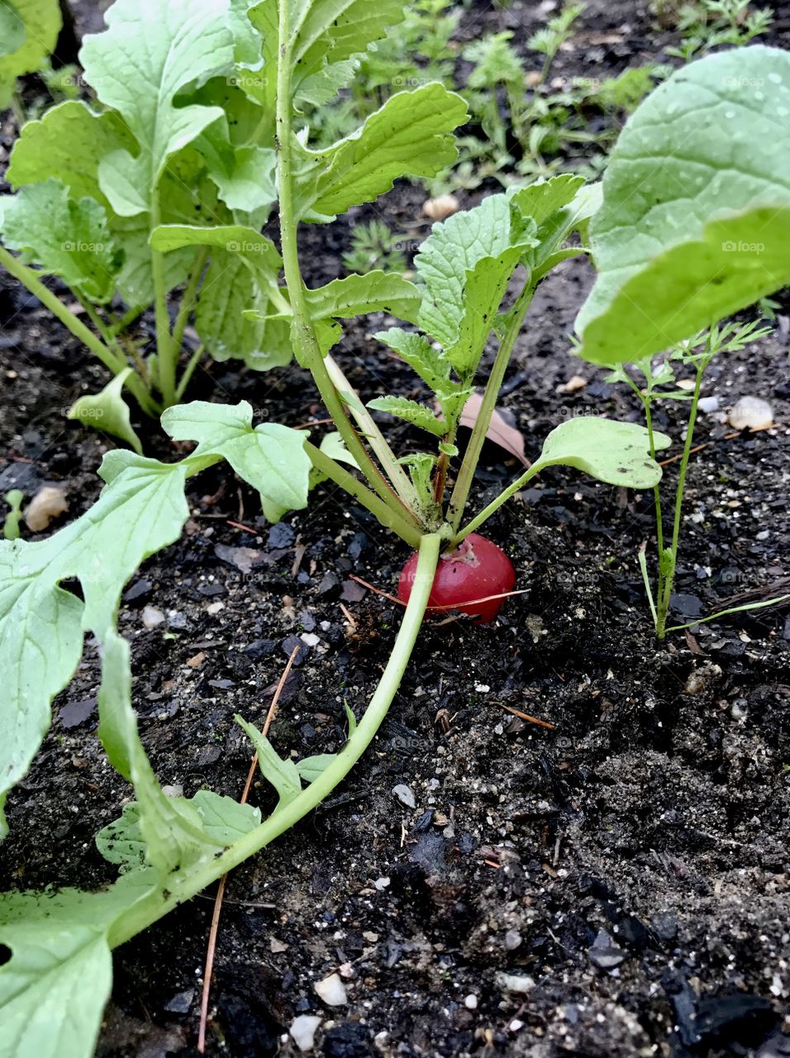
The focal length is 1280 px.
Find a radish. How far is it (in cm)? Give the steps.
Pixel: (465, 579)
Edge pixels: (397, 588), (514, 573)
Apparent size = √((514 − 397)² + (588 − 573)²) = 118 px
Physical size ≈ 2.7 cm
Distance from the camera = focal length × physical size ÷ apparent size = 1280 × 2.7 ÷ 118 = 29.3 cm
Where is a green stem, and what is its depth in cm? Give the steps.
Pixel: (296, 283)
Edge pixels: (279, 7), (415, 520)
Apparent size = √((415 − 279)² + (520 − 7)²) = 531 px
Physical size ≈ 11.8 cm
Distance from the camera = focal length × physical size ÷ apparent size = 1280 × 11.8 ÷ 531 = 28.4 cm
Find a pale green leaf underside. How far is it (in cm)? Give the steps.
Pixel: (390, 148)
Edge pixels: (312, 203), (462, 99)
Apparent size = √((462 − 312)² + (203 − 99)²) = 183 px
Physical size ≈ 4.1 cm
Distance from the camera = focal length × physical size ÷ apparent size = 1280 × 4.1 ÷ 183 = 28.7 cm
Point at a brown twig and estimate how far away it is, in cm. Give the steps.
Pixel: (223, 880)
Edge pixels: (197, 1049), (296, 645)
Apparent size = √((296 − 197)² + (1049 − 645)²) = 416 px
Physical size ≈ 7.9 cm
Distance from the camera = focal length × physical size ÷ apparent size = 1280 × 7.9 ÷ 416 = 24.3 cm
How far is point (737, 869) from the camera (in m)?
0.251
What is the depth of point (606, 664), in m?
0.288
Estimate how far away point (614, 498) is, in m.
0.329
